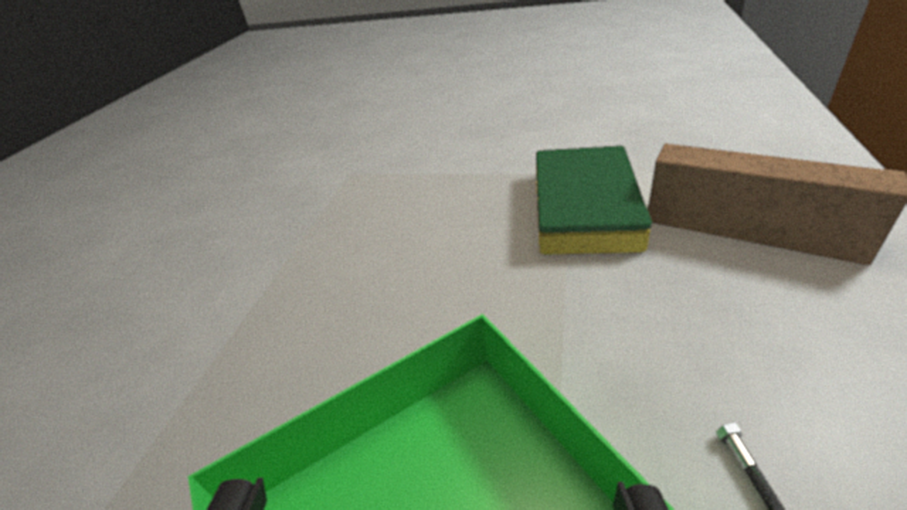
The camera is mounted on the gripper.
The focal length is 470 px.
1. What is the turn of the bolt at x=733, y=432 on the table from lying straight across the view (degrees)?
83
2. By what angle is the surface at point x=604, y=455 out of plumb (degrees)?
1
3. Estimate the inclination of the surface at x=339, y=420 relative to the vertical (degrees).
0
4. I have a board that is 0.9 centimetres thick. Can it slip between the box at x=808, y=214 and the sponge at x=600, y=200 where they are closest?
no
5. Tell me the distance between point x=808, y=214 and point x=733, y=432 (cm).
15.7
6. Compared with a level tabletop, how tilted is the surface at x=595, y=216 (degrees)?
0
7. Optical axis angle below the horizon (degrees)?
39
